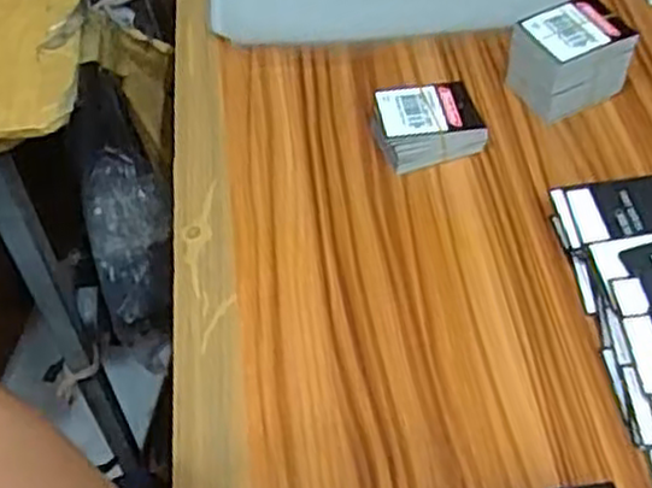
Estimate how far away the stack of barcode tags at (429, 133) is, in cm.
46.3
